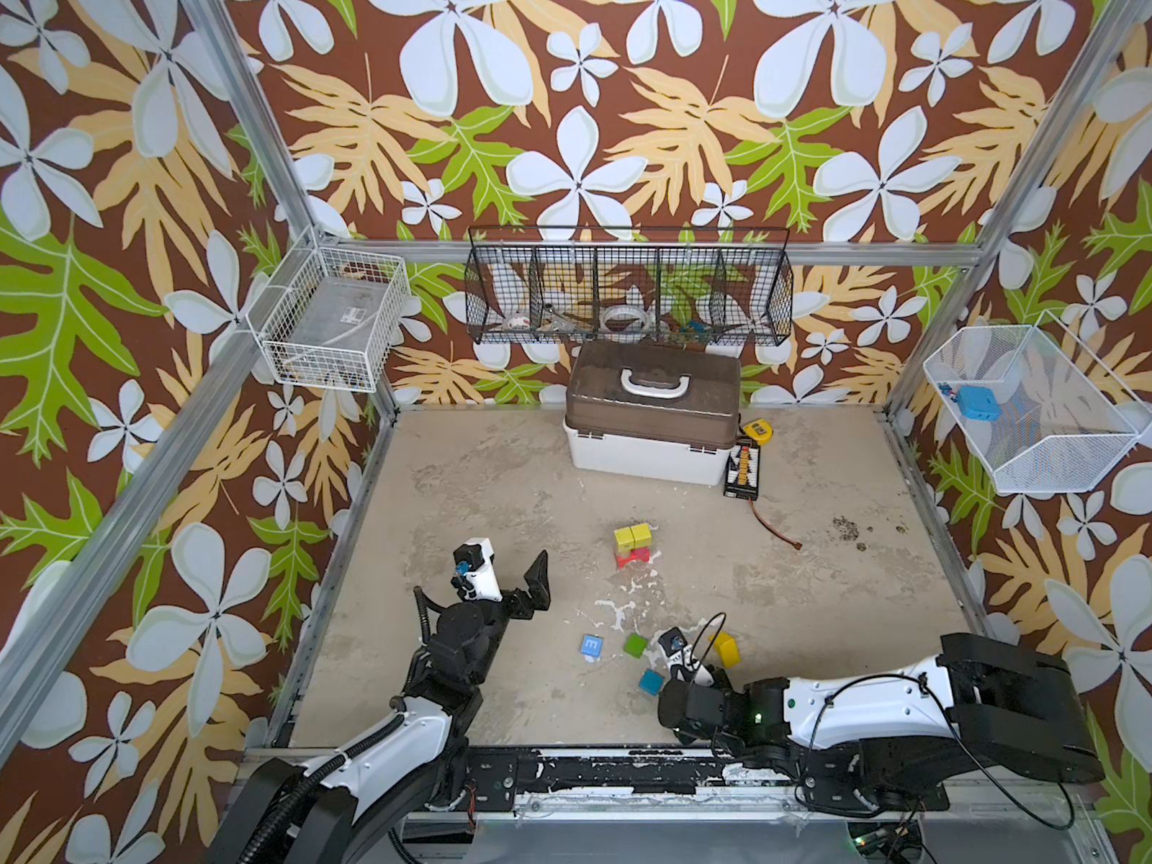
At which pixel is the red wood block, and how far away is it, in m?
(636, 554), 0.949 m
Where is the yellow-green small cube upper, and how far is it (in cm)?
(641, 534), 91.9 cm
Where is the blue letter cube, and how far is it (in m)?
(591, 644), 0.869 m
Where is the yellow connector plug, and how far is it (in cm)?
(759, 430), 116.0 cm
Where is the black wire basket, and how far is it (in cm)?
(536, 284), 98.3 cm
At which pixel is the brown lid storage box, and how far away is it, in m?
(663, 412), 0.935 m
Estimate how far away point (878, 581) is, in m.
0.965
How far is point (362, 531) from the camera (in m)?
1.031
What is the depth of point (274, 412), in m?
0.855
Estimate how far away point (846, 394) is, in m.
1.252
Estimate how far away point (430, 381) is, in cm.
122.2
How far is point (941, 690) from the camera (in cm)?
46.1
